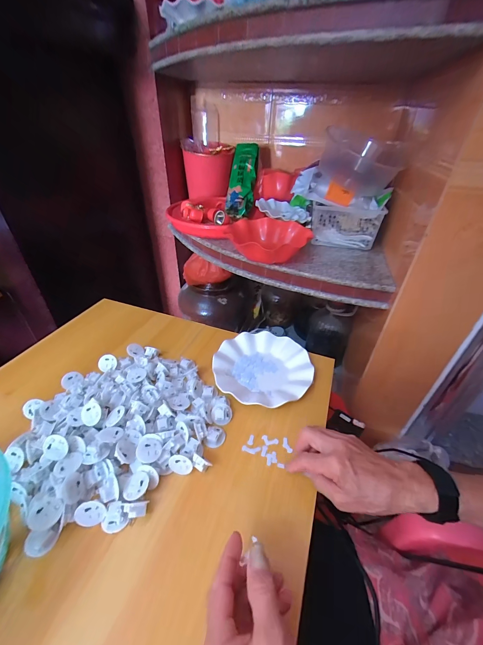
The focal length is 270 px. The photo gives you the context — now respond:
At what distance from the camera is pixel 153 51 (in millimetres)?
782

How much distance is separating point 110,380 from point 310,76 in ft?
3.55

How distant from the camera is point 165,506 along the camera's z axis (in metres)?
0.34

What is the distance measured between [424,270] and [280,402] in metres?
0.41

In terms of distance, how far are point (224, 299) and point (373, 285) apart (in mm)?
599

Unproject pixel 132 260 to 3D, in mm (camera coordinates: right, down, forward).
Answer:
(-586, -335, 1471)

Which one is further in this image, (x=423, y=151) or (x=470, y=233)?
(x=423, y=151)

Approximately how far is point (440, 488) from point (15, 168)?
5.259 feet

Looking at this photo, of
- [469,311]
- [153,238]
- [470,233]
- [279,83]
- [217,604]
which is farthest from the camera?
[153,238]

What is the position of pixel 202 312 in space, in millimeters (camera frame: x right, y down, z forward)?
(-160, -39, 1106)

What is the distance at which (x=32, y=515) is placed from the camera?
0.995 ft

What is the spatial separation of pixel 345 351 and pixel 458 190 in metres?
0.72

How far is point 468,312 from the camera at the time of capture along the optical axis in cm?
60.8

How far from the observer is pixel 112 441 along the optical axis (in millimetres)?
369

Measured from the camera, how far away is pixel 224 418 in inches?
16.92

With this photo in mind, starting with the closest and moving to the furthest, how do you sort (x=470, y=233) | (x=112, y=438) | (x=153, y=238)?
(x=112, y=438)
(x=470, y=233)
(x=153, y=238)

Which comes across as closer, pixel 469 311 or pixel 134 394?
pixel 134 394

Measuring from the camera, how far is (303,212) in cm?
89.1

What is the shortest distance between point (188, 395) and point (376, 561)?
33.6cm

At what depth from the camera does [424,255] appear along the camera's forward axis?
54.0 centimetres

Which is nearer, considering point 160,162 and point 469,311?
point 469,311

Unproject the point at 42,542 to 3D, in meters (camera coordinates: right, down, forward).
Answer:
(-0.219, 0.242, 0.301)

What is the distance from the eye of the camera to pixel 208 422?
0.42 metres
